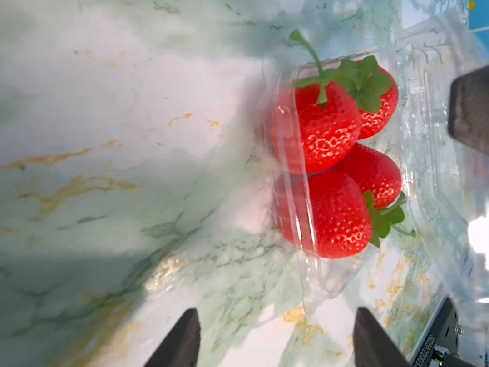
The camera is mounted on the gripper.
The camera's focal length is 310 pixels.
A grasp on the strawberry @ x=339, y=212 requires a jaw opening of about 4.3 cm.
